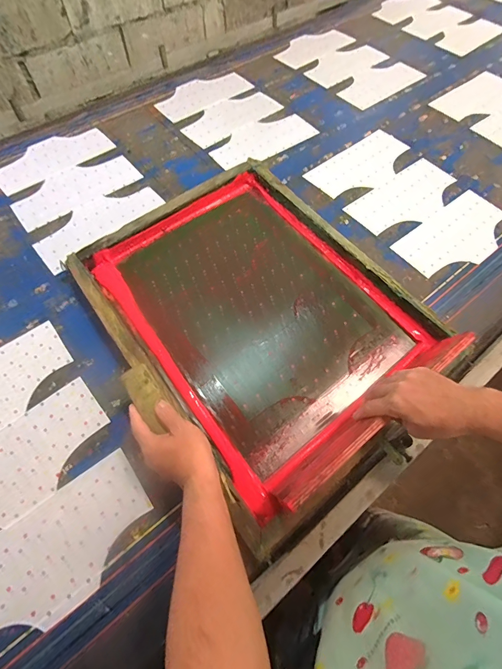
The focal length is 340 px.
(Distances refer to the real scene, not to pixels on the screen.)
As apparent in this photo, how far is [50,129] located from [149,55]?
2.932 ft

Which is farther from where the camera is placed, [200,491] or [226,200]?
[226,200]

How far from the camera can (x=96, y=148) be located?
0.966 meters

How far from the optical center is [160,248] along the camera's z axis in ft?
2.568

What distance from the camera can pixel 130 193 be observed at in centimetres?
87.0

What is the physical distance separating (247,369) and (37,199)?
71.3cm

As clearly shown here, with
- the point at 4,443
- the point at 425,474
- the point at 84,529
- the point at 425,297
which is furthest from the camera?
the point at 425,474

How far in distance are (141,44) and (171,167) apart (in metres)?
1.087

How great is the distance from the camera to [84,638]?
465mm

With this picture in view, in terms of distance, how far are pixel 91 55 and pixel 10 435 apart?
1.637 meters

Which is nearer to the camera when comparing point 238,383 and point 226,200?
point 238,383

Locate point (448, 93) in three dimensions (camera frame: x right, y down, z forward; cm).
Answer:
(63.0, -76.8, 108.3)

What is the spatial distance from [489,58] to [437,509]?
1706 millimetres

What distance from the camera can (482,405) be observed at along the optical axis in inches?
16.63

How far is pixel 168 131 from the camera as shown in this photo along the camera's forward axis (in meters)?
1.006

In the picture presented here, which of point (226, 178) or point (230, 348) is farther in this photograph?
point (226, 178)

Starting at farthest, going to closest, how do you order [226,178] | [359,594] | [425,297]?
[226,178] > [425,297] > [359,594]

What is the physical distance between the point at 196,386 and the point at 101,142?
809mm

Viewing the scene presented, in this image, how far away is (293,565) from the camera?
50.4 centimetres

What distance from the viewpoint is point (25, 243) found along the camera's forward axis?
79.1cm

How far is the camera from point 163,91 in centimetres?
111.4

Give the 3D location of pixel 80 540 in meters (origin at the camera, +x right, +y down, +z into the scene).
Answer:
(-0.258, 0.313, 0.516)

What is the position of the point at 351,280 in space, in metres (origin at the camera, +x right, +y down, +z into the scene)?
(0.217, -0.116, 0.737)
